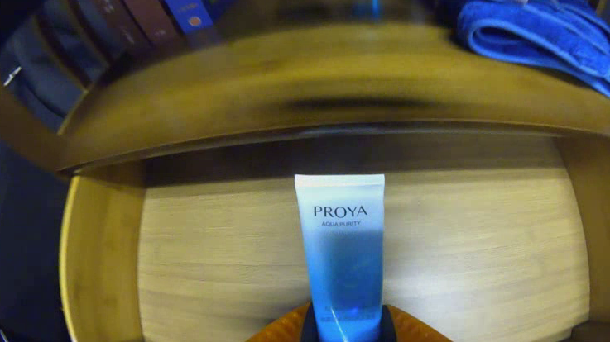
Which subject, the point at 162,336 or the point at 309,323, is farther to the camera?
the point at 162,336

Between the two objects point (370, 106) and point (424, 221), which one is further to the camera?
point (424, 221)

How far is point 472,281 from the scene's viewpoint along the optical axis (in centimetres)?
18.3

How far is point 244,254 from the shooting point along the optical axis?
23.8 cm

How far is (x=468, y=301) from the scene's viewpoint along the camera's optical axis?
174 mm

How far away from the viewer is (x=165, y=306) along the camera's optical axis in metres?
0.228

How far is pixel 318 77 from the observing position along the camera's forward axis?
163 millimetres

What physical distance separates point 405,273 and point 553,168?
8.61 inches

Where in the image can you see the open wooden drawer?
(101, 258)

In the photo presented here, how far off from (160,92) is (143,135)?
0.052m

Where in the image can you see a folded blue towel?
(535,31)

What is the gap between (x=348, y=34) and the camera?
186 mm

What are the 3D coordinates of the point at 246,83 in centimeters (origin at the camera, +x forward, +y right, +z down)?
(17.6, -4.2, -7.0)

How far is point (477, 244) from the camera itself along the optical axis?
0.198 m

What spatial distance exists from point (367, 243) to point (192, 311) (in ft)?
0.731

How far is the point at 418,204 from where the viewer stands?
22.8 centimetres

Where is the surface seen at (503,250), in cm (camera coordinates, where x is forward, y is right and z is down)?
(18.8, 17.9, 7.9)

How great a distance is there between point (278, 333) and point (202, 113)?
0.154 metres
